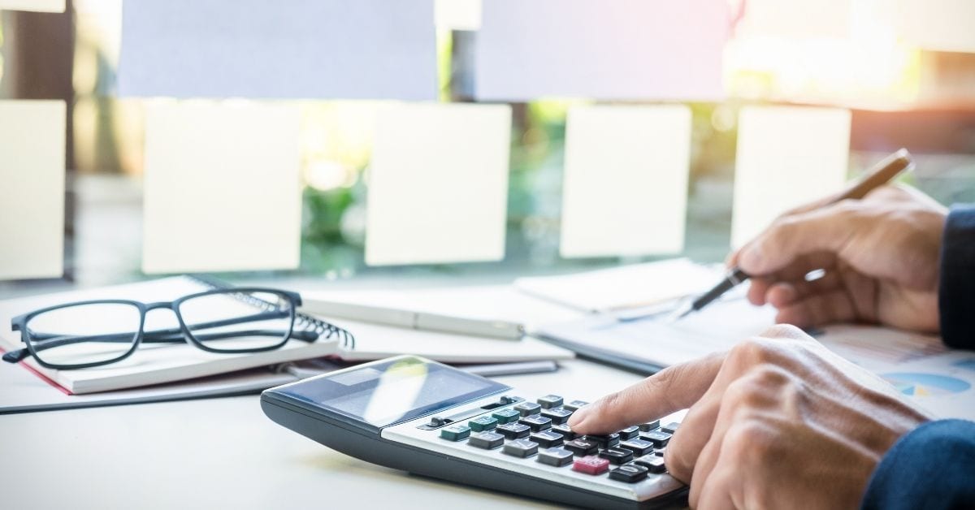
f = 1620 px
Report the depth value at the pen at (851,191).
Around 29.7 inches

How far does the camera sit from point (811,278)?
Around 30.0 inches

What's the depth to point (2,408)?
Around 22.1 inches

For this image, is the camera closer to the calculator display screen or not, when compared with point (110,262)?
Yes

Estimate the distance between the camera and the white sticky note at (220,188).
Around 30.0 inches

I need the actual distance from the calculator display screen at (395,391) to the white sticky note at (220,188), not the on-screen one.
Around 9.0 inches

